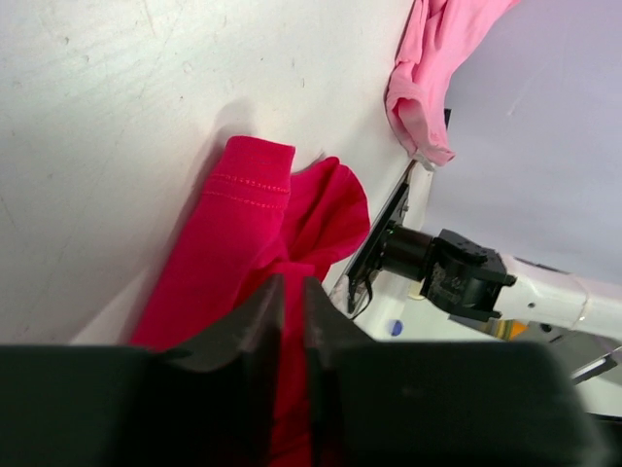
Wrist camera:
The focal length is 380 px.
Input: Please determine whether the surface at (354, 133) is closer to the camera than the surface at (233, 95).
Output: No.
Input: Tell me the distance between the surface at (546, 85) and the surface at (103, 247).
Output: 65.1 cm.
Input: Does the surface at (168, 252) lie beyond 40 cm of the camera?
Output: No.
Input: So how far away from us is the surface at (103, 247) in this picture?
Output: 12.5 cm.
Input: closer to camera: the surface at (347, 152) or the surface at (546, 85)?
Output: The surface at (347, 152).
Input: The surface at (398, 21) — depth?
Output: 31.2 cm.
